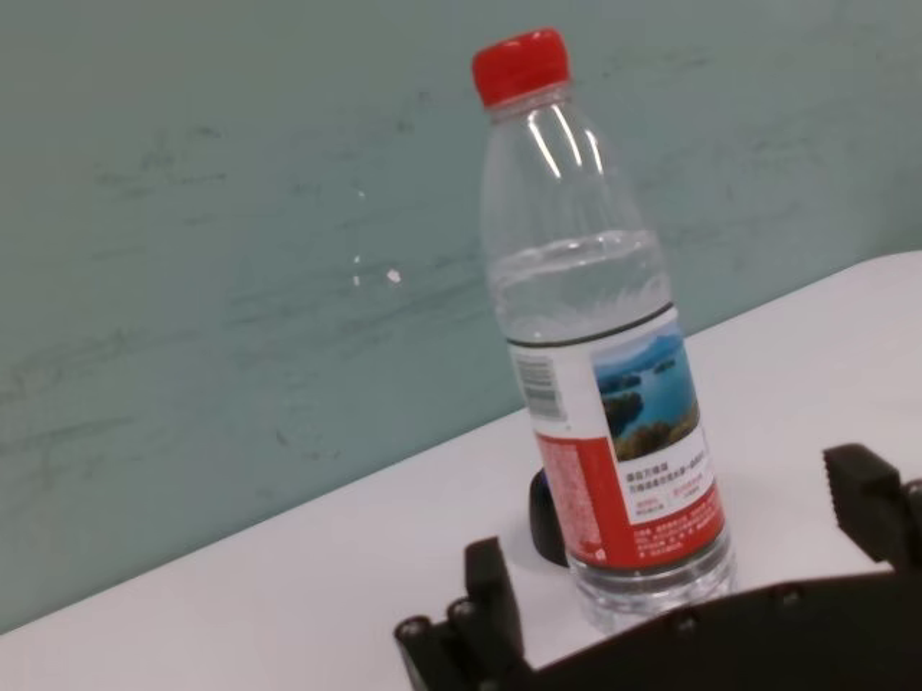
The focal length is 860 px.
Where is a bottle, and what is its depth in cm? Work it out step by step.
Pixel: (578, 279)
Edge pixels: (511, 350), (671, 303)
Apparent span = √((671 - 511)² + (350 - 303)²) = 167 px
Physical span ≈ 5.8 cm
Distance = focal length · physical span / apparent span = 860 · 5.8 / 167 = 29.9 cm
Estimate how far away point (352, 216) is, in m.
0.564
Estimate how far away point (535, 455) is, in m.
0.545
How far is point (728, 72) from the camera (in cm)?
68.7
